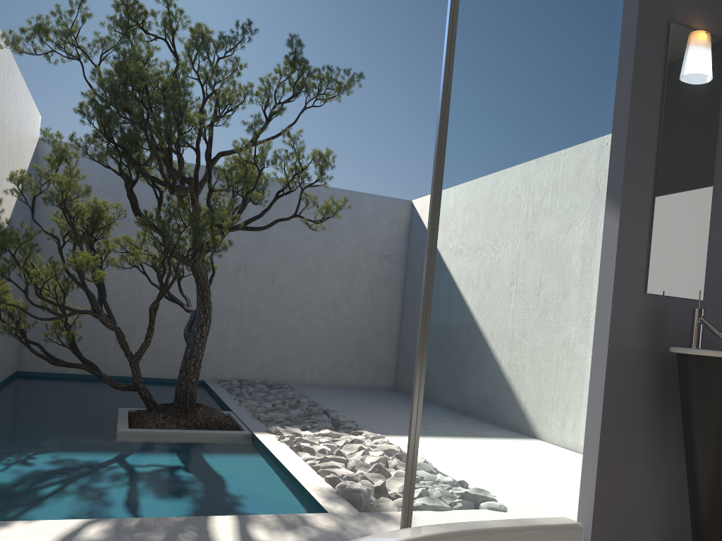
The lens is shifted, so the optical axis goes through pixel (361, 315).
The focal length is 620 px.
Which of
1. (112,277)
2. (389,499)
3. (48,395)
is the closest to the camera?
(389,499)

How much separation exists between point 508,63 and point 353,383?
6435 millimetres

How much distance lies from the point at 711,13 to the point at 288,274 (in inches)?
240

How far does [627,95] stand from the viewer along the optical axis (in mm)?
2863

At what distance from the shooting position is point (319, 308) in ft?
28.2

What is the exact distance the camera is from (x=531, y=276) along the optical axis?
2819mm

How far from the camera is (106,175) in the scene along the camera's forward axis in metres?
7.58

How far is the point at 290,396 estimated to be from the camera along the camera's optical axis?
23.2ft

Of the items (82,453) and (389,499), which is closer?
(389,499)

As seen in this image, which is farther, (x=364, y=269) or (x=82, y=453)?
(x=364, y=269)

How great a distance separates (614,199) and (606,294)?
44cm

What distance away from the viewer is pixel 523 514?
2.84 meters

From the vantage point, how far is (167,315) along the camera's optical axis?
788cm

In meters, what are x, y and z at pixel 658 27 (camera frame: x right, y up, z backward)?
(1.38, 1.34, -2.89)

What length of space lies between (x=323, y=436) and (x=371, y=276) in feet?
13.8

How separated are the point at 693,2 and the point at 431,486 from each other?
2.58 metres

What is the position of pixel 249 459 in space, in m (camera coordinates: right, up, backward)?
(-0.76, -0.98, -4.25)

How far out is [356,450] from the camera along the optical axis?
4.53 metres

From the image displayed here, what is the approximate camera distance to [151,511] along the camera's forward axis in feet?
9.91

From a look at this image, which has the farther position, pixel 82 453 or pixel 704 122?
pixel 82 453

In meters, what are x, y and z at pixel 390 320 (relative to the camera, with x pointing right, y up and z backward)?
(0.43, -0.07, -8.97)

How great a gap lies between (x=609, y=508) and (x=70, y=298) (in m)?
6.63

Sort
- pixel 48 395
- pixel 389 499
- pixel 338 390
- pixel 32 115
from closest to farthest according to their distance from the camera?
pixel 389 499
pixel 48 395
pixel 32 115
pixel 338 390
